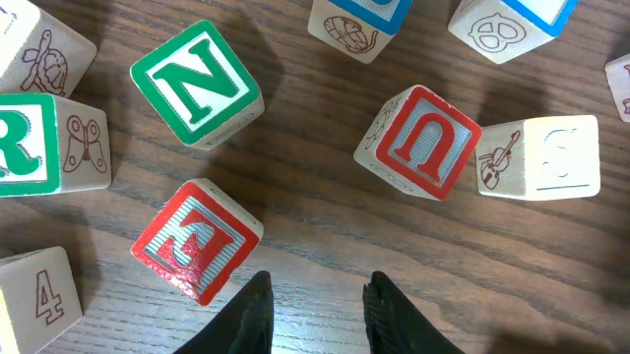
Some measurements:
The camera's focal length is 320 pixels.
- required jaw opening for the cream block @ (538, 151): 29 millimeters
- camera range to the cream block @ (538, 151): 113 millimeters
